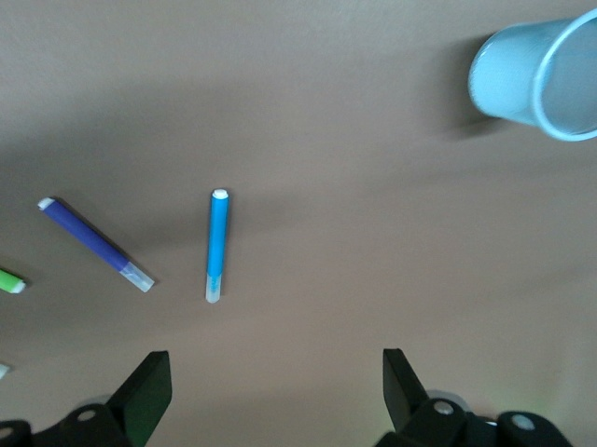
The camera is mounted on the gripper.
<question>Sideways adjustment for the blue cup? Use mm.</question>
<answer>right by 176 millimeters</answer>
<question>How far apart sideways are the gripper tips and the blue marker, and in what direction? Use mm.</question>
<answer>left by 73 millimeters</answer>
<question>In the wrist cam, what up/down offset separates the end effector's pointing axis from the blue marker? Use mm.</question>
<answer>up by 15 millimeters</answer>
